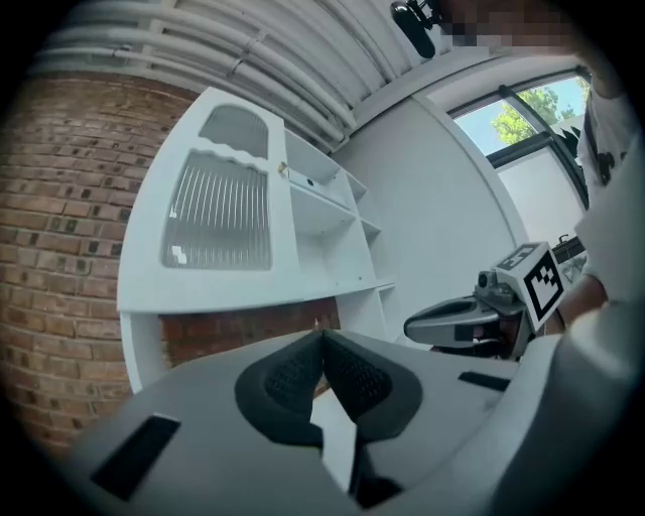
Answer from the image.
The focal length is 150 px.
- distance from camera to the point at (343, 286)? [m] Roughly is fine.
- About 0.50 m from the camera.
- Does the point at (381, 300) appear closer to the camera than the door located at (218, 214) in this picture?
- no
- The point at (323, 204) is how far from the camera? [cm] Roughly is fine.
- Depth: 55 cm.
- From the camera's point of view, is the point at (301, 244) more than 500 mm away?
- yes
